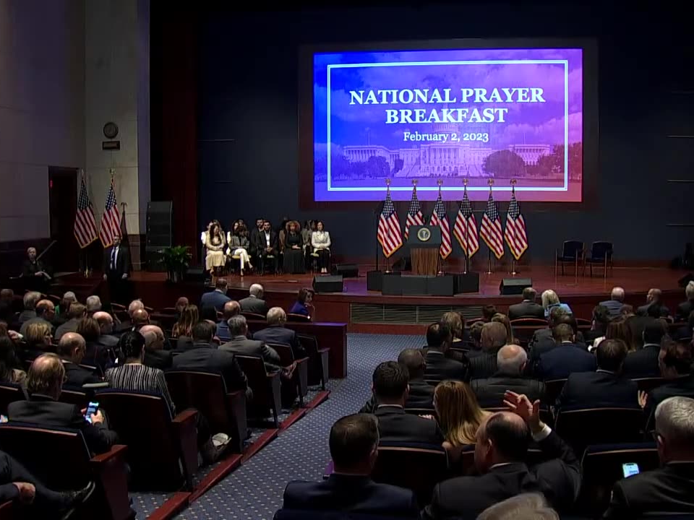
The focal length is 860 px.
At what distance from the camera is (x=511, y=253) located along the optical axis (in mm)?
15260

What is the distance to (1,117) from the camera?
45.4ft

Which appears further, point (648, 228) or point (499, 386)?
point (648, 228)

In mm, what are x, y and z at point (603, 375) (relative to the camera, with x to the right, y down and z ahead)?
(1426, 641, 4735)

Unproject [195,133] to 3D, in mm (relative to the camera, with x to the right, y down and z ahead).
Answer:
(-3099, -2599, 17672)

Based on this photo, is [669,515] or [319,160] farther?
[319,160]

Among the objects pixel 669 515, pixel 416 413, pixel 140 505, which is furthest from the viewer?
pixel 140 505

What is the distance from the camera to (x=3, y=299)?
28.4 ft

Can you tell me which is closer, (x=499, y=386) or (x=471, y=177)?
(x=499, y=386)

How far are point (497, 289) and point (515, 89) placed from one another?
4939mm

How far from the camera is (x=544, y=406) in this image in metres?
4.87

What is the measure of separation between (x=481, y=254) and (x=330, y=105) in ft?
13.8

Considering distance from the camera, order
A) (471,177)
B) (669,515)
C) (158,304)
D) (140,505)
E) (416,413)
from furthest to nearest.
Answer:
(471,177) → (158,304) → (140,505) → (416,413) → (669,515)

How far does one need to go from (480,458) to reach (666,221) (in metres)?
14.9

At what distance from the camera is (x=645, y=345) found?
604 centimetres

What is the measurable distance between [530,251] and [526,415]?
13924 mm

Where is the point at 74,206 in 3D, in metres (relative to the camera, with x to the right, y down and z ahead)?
(-5.20, -1.01, 16.51)

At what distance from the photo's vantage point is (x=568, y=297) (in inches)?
473

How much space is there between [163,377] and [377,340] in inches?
267

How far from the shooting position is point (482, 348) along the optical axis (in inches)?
232

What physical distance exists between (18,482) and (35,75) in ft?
41.5

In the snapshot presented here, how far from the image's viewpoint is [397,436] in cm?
375

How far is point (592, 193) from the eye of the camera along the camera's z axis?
16.5 m
